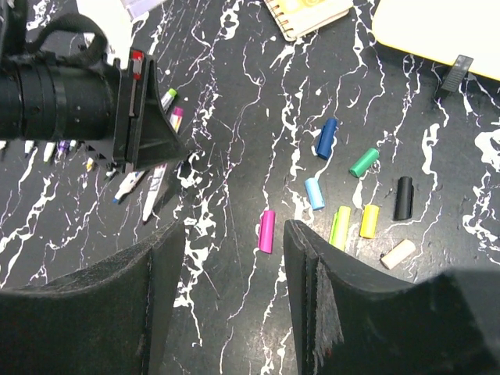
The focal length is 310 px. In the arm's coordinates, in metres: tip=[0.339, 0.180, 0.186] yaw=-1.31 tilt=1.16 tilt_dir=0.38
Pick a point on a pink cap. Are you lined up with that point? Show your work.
Pink cap: at (266, 236)
Spot straight below the gripper: (280, 249)
Gap right in the picture ~ -0.012 m
Gap up in the picture ~ 0.013 m
Picture right, in the arm's axes = (cos(yaw), sin(yaw)) = (cos(-1.31), sin(-1.31)) = (0.258, -0.966)
Picture up, in the arm's axes = (-sin(yaw), cos(yaw)) = (0.966, 0.258)
Move = gap right * picture right + gap up * picture up = -0.012 * (0.258, -0.966) + 0.013 * (0.966, 0.258) = (0.009, 0.015) m
New position = tip + move = (0.339, 0.180) + (0.009, 0.015) = (0.348, 0.195) m
Length of the move = sqrt(0.009**2 + 0.015**2) = 0.017 m
Lined up (within 0.02 m)? 0.017 < 0.02, so yes
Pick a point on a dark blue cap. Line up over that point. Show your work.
Dark blue cap: at (323, 148)
Spot straight below the gripper: (280, 249)
Gap right in the picture ~ 0.048 m
Gap up in the picture ~ 0.099 m
Picture right, in the arm's axes = (cos(yaw), sin(yaw)) = (cos(-1.31), sin(-1.31)) = (0.258, -0.966)
Picture up, in the arm's axes = (-sin(yaw), cos(yaw)) = (0.966, 0.258)
Move = gap right * picture right + gap up * picture up = 0.048 * (0.258, -0.966) + 0.099 * (0.966, 0.258) = (0.108, -0.021) m
New position = tip + move = (0.339, 0.180) + (0.108, -0.021) = (0.447, 0.159) m
Length of the move = sqrt(0.108**2 + (-0.021)**2) = 0.110 m
Lined up already (within 0.02 m)? 0.110 >= 0.02, so no
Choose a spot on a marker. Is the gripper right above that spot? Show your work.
Marker: at (120, 194)
Spot straight below the gripper: (280, 249)
Gap right in the picture ~ -0.182 m
Gap up in the picture ~ 0.064 m
Picture right, in the arm's axes = (cos(yaw), sin(yaw)) = (cos(-1.31), sin(-1.31)) = (0.258, -0.966)
Picture up, in the arm's axes = (-sin(yaw), cos(yaw)) = (0.966, 0.258)
Move = gap right * picture right + gap up * picture up = -0.182 * (0.258, -0.966) + 0.064 * (0.966, 0.258) = (0.015, 0.192) m
New position = tip + move = (0.339, 0.180) + (0.015, 0.192) = (0.354, 0.372) m
Length of the move = sqrt(0.015**2 + 0.192**2) = 0.193 m
Lined up (within 0.02 m)? 0.193 >= 0.02, so no
